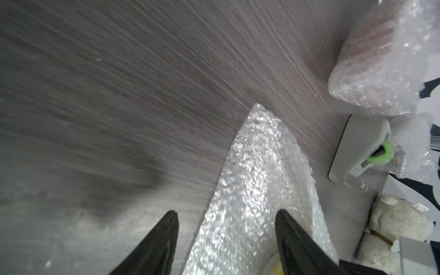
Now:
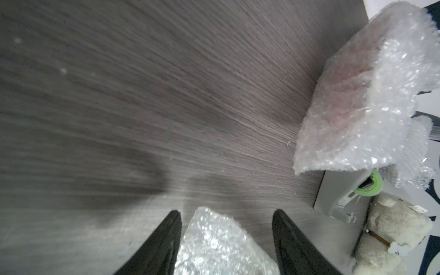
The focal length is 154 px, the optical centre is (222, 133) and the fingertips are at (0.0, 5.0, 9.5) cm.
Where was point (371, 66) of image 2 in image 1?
[395, 16]
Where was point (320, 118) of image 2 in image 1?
[348, 64]
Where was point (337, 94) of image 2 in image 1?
[363, 46]
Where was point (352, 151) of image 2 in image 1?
[383, 72]
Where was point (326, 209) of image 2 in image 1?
[341, 175]
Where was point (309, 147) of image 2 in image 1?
[340, 78]
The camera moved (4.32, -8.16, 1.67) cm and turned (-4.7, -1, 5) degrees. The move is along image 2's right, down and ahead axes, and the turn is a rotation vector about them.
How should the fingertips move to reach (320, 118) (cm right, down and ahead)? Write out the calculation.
In image 1: (348, 64)
Lens distortion: small
With the camera's turn undone = (348, 64) rotated by (4.7, 1, -5) degrees = (351, 35)
Shift in y = 35 − 118 = -83 px
Pixels from centre = 35 − 133 = -98 px
Depth = (focal length × move down − pixels from centre × move ahead) ÷ shift = (154 × (-8.16) − (-98) × 1.67) ÷ (-83) = (-1256.64 − (-163.66)) ÷ (-83) = -1092.98 ÷ (-83) = 13.2 cm
Right of the camera = (x − centre x) × depth ÷ focal length = (320 − 222) × 13.2 ÷ 154 = 8.4 cm
Down from the camera = (y − centre y) × depth ÷ focal length = (118 − 133) × 13.2 ÷ 154 = -1.3 cm
From the fingertips = (right, down, depth) − fingertips = (8.4, -1.3, 13.2) − (0.0, 5.0, 9.5) = (8.4, -6.3, 3.7) cm
Is that point where the fingertips would close? no
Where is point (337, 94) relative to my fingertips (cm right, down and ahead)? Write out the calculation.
In image 1: (363, 46)
Lens distortion: small
With the camera's turn undone = (363, 46) rotated by (4.7, 1, -5) degrees = (367, 14)
Shift in y = 14 − 94 = -80 px
Pixels from centre = 14 − 133 = -119 px
Depth = (focal length × move down − pixels from centre × move ahead) ÷ shift = (154 × (-8.16) − (-119) × 1.67) ÷ (-80) = (-1256.64 − (-198.73)) ÷ (-80) = -1057.91 ÷ (-80) = 13.2 cm
Right of the camera ≈ 9.8 cm
Down from the camera ≈ -3.1 cm
From the fingertips = (right, down, depth) − fingertips = (9.8, -3.1, 13.2) − (0.0, 5.0, 9.5) = (9.8, -8.1, 3.7) cm
Is that point where the fingertips would close? no
